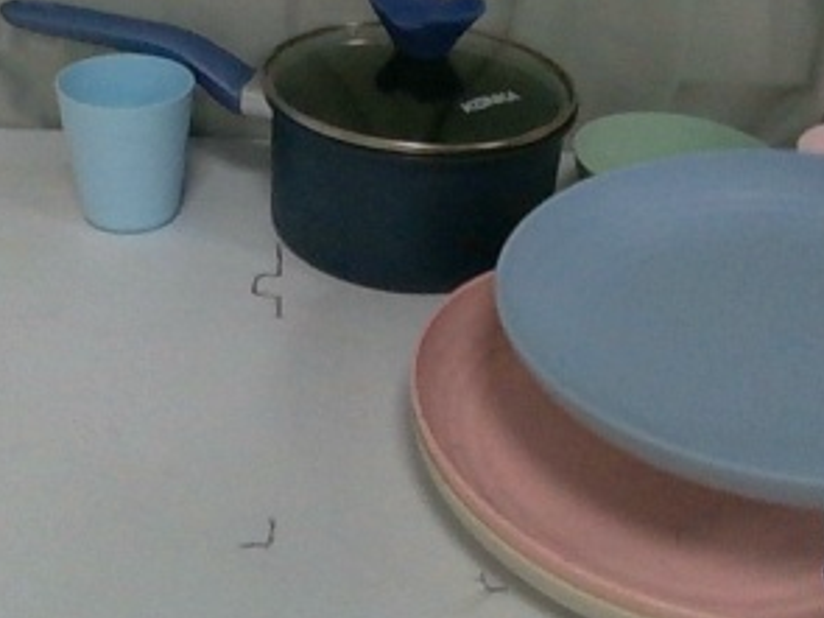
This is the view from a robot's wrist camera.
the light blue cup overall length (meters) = 0.102
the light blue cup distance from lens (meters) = 0.617
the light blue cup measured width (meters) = 0.064
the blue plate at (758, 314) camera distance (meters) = 0.441
